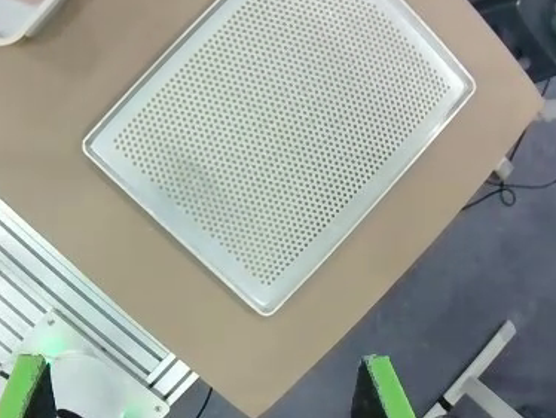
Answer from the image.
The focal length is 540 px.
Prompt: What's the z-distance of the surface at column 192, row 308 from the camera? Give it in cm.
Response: 64.0 cm.

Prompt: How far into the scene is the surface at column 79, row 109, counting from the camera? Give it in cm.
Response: 59.0 cm.

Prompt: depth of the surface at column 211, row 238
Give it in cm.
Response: 63.4 cm.

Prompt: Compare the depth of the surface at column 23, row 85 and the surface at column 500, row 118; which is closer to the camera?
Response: The surface at column 23, row 85.

